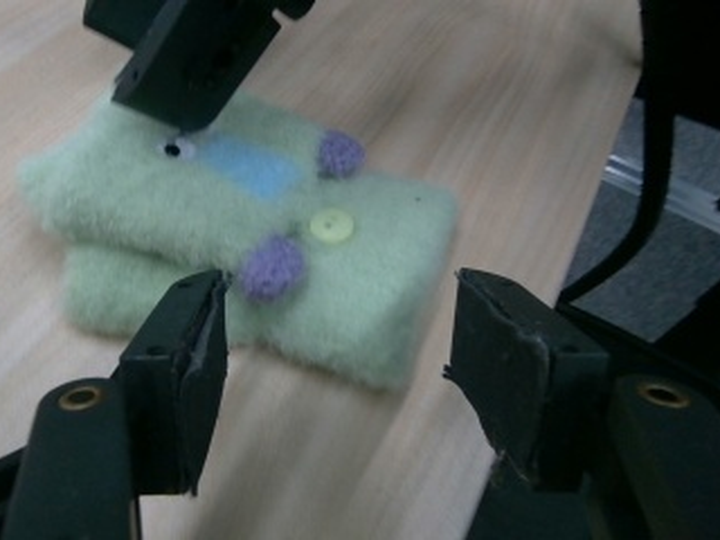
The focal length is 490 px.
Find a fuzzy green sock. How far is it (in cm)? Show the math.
Position in the image: (259, 205)
Endpoints: (22, 185), (442, 266)
Apparent size = √((442 - 22)² + (266 - 185)²) = 428 px
Real size ≈ 11.0 cm
Depth = focal length × real size / apparent size = 490 × 11.0 / 428 = 12.6 cm
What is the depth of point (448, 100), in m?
0.18
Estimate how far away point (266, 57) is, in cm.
17.7
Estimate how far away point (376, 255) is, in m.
0.12
